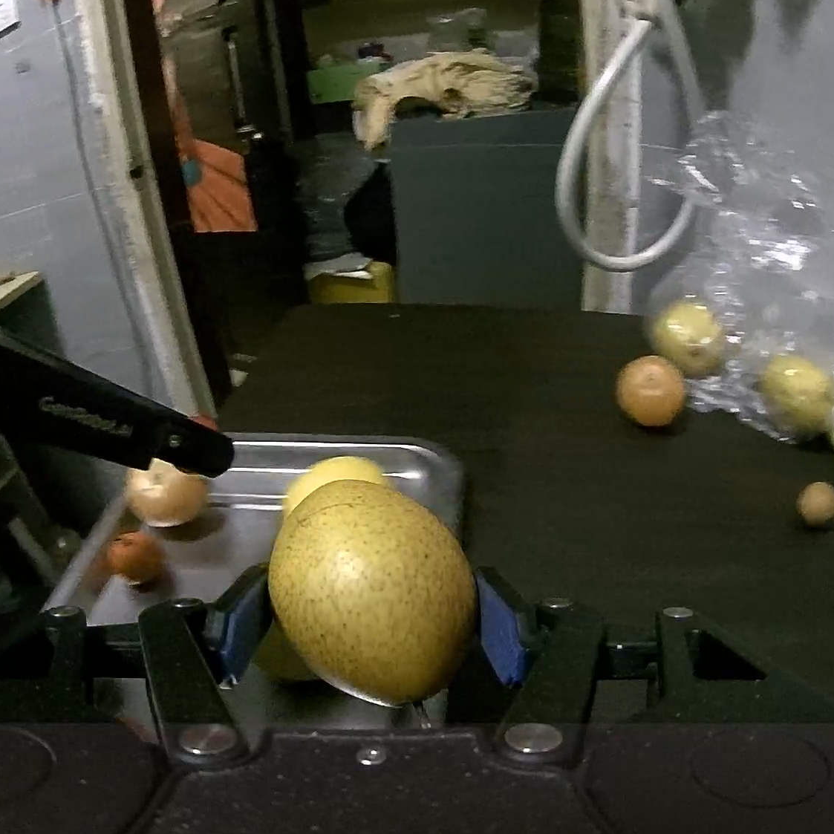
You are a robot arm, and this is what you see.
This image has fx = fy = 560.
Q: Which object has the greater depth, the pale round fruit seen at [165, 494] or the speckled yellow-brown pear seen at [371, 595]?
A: pale round fruit
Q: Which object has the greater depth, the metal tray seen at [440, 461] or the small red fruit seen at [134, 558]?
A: metal tray
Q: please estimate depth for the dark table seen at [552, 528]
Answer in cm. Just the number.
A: 29
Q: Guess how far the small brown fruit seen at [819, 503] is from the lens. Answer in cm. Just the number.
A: 24
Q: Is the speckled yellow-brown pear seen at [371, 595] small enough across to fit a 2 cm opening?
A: no
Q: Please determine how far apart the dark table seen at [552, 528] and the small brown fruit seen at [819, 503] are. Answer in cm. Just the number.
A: 17
